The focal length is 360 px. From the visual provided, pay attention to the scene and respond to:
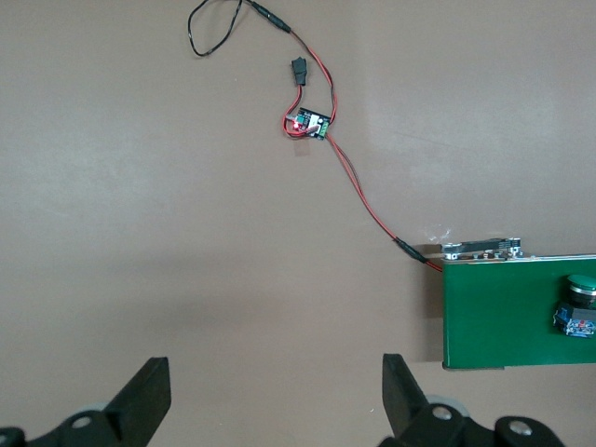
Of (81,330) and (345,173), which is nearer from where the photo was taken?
(345,173)

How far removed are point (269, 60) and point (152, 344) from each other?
0.48m

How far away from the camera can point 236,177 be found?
555mm

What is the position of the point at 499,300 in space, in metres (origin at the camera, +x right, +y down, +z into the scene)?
(0.272, 0.099, 0.490)

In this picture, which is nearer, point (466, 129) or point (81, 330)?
point (466, 129)

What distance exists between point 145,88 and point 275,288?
1.196 ft

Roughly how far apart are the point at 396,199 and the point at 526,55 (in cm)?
28.2

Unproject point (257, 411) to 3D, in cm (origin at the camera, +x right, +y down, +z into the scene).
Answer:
(-7.1, 30.2, 59.0)

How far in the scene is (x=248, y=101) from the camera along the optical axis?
54.4cm

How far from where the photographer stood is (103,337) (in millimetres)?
586

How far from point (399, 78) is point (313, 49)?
0.13m

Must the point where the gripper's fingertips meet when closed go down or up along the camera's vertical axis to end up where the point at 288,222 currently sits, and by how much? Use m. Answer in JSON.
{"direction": "up", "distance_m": 0.071}

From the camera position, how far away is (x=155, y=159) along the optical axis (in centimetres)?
55.6

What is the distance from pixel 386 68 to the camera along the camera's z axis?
0.53 m

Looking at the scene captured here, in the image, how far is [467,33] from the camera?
1.723 ft

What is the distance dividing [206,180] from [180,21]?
0.24m

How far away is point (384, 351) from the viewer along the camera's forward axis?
574 mm

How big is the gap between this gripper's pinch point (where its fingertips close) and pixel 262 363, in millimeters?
449

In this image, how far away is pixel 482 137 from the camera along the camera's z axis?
539 millimetres

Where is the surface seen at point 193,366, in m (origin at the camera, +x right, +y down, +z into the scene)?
(-0.175, 0.226, 0.585)

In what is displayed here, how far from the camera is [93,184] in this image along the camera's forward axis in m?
0.56

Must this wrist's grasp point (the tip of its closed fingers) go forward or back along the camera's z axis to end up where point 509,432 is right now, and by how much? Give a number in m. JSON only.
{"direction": "back", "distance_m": 0.070}

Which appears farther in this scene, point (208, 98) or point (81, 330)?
point (81, 330)

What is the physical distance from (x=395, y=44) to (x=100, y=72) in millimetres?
447

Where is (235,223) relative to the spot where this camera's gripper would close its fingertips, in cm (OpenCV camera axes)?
(-9.2, -6.8, 39.7)
